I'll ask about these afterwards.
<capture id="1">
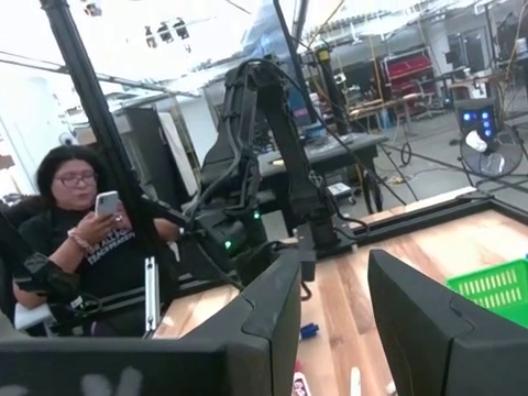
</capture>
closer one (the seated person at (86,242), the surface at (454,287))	the surface at (454,287)
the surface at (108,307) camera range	0.831 metres
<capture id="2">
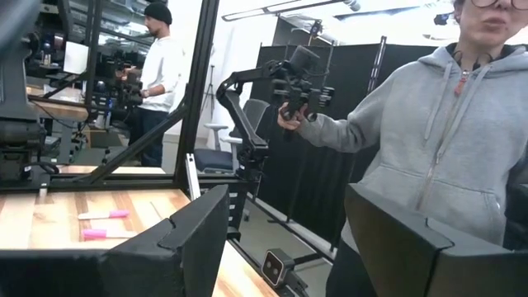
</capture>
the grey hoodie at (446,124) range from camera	0.564 metres
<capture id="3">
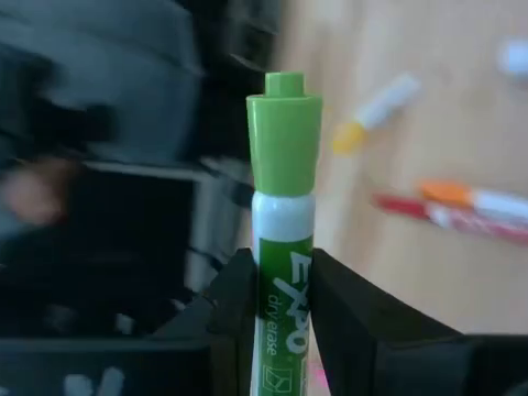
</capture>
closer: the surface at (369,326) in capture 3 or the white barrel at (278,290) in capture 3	the surface at (369,326) in capture 3
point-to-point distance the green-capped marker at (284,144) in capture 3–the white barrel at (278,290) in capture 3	0.036 metres
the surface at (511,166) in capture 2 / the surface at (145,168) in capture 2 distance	0.935 metres
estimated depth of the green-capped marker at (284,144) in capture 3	0.082 metres
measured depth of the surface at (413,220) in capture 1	0.750 metres
